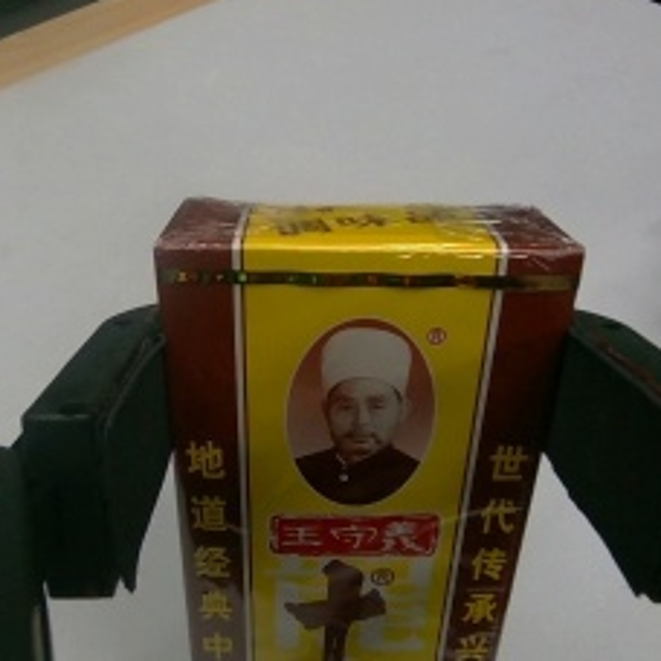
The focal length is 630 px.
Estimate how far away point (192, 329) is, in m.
0.09
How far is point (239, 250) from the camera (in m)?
0.08
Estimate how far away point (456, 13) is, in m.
0.40
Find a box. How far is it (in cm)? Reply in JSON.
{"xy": [366, 320], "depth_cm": 8.5}
